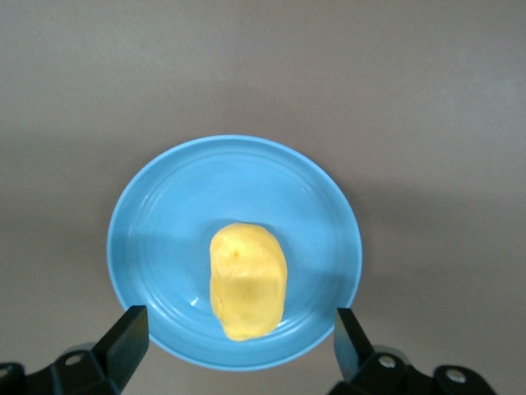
### How wide does the hand have to open to take the potato, in millimeters? Just the number.
56

### How long is the potato physically, in millimeters? Just the number.
84

